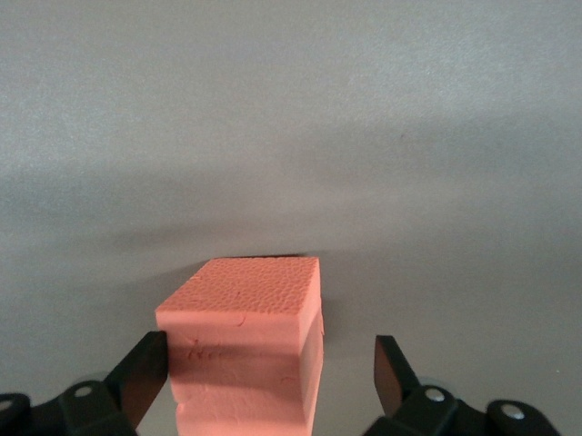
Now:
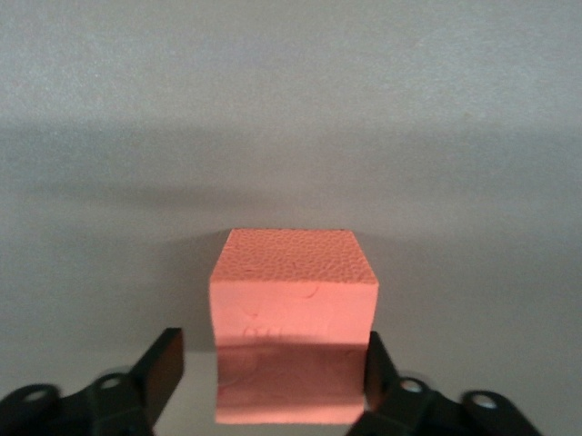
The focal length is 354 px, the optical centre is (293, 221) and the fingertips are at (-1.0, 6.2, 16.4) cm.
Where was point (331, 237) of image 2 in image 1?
[293, 265]
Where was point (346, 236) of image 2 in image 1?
[309, 264]
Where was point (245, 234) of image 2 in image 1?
[218, 264]
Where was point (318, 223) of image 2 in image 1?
[290, 248]
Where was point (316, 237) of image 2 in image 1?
[280, 265]
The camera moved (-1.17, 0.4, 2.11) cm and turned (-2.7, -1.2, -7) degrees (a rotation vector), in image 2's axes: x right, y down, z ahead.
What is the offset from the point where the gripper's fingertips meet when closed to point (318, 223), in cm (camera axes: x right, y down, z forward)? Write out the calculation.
In image 1: (290, 248)
Lens distortion: small
Corrected for the turn = (290, 248) rotated by (2.7, 1.2, 7) degrees = (295, 231)
Shift in x = 295 − 318 = -23 px
Pixels from centre = 295 − 293 = 2 px
Depth = (focal length × move right − pixels from centre × move ahead) ÷ shift = (354 × (-1.17) − 2 × 2.11) ÷ (-23) = (-414.18 − 4.22) ÷ (-23) = -418.4 ÷ (-23) = 18.2 cm
Right of the camera = (x − centre x) × depth ÷ focal length = (318 − 293) × 18.2 ÷ 354 = 1.3 cm
Down from the camera = (y − centre y) × depth ÷ focal length = (223 − 221) × 18.2 ÷ 354 = 0.1 cm
Offset = (right, down, depth) − fingertips = (1.3, 0.1, 18.2) − (-1.0, 6.2, 16.4) = (2.3, -6.1, 1.8) cm
Between the fingers? no
